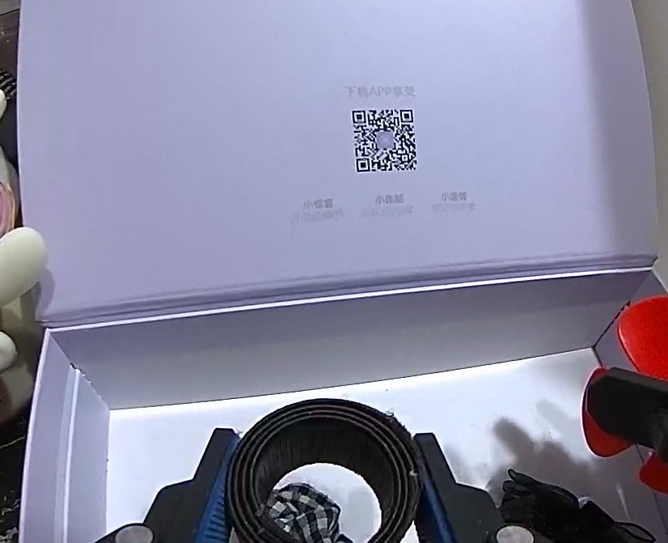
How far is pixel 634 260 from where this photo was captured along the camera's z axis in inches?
6.49

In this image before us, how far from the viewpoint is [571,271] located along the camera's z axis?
0.528 feet

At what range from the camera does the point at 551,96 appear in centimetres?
15.1

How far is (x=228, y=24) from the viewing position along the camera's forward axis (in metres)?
0.13

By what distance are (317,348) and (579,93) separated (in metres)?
0.13

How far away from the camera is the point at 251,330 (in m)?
0.15

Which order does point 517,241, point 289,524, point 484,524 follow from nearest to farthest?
point 484,524, point 289,524, point 517,241

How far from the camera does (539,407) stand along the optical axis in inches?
7.29

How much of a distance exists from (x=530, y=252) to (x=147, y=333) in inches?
4.94

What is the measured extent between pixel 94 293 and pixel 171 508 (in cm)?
7.6

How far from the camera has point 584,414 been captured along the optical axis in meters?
0.12

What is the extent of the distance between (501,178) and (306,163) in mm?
62

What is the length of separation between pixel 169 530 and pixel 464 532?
54 millimetres

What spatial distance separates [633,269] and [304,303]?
125 millimetres

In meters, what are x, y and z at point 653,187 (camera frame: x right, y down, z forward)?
(0.124, -0.035, 0.162)

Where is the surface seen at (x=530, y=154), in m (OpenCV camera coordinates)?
(0.065, -0.039, 0.152)

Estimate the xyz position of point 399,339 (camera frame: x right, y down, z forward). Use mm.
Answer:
(23, 23, 170)

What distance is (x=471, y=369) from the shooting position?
0.20 meters

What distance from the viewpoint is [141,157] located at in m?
0.13

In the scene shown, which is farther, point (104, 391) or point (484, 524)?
point (104, 391)

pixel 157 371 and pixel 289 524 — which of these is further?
pixel 157 371

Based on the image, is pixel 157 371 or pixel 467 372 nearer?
pixel 157 371

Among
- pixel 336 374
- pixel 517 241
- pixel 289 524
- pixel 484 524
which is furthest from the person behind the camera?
pixel 336 374
